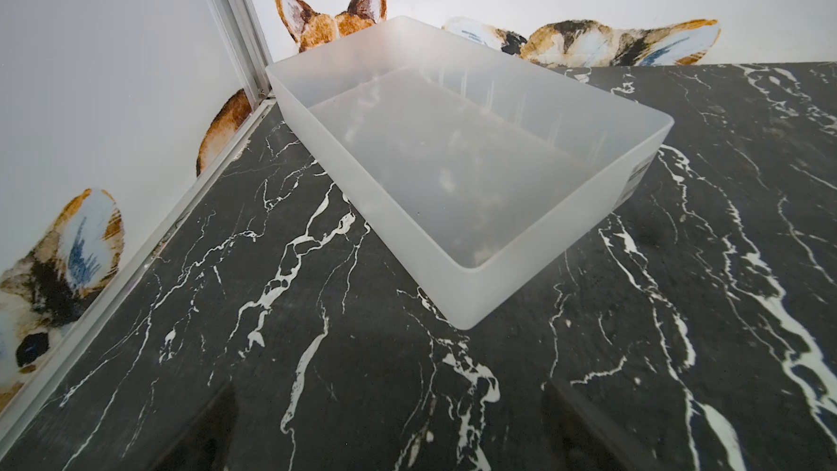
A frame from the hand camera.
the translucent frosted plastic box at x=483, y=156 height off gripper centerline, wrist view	7 mm up.
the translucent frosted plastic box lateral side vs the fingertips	Right.
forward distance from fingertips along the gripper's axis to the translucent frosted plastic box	206 mm.
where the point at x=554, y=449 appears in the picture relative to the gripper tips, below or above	Below.
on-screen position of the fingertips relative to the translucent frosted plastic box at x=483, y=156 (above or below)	Below.
